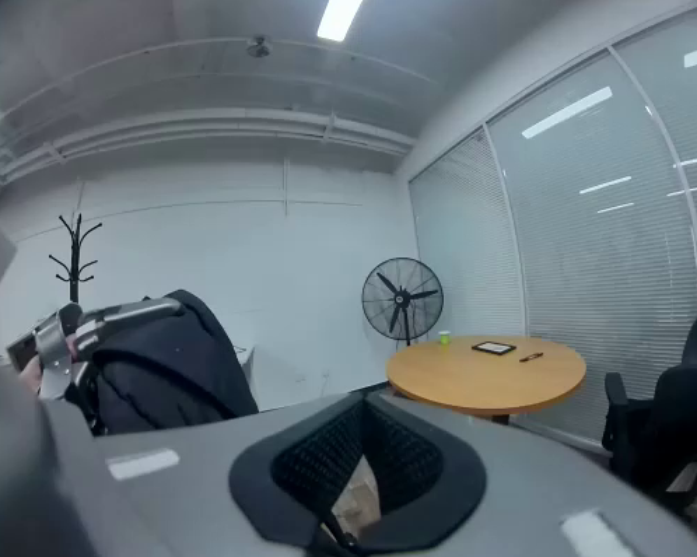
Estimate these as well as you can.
Depth to the point at [372, 389], please.
A. 0.72 m
B. 2.17 m
C. 0.41 m
D. 1.25 m
B
need distance the point at [374, 202] to the point at [535, 151]
A. 1.70 m
B. 1.00 m
A
Work out which of the point at [374, 202] and the point at [535, 151] is closer to the camera.
A. the point at [374, 202]
B. the point at [535, 151]
B
